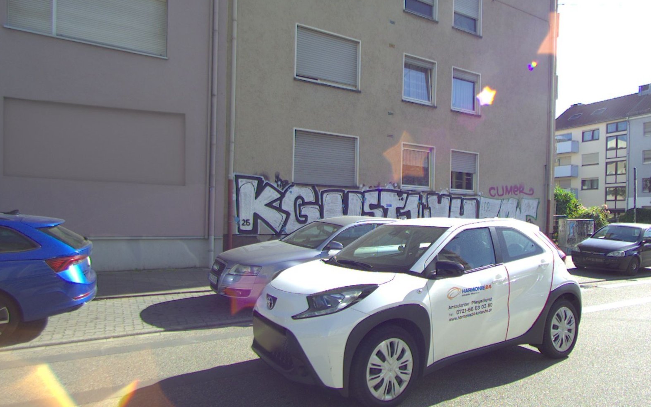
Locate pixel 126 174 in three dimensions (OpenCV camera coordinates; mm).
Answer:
(-4492, -636, 9558)

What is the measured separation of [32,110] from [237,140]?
418 cm

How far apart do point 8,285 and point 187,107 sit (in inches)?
237

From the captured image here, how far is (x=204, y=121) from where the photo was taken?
10114 mm

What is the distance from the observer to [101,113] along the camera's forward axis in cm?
935

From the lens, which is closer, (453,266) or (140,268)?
(453,266)

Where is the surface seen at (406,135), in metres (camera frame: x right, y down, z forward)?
(2.60, -2.10, 13.05)

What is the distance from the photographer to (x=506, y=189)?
50.2 feet

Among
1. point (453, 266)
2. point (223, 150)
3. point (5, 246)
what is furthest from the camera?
point (223, 150)

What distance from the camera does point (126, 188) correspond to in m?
9.39

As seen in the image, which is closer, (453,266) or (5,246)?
(453,266)

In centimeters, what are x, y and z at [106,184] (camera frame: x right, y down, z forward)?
(-474, -39, 918)

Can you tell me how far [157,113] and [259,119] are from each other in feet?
7.94

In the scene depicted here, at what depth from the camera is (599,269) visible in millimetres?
11527

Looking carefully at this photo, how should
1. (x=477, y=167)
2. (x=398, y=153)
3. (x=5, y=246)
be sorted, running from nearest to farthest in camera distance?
(x=5, y=246)
(x=398, y=153)
(x=477, y=167)

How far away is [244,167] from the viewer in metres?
10.6

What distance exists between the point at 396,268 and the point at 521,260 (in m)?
1.48

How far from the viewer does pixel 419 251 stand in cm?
537

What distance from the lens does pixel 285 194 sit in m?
11.1

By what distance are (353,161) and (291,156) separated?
202 cm

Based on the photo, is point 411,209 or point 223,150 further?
point 411,209

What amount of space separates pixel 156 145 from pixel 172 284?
3515mm

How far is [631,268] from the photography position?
1125cm
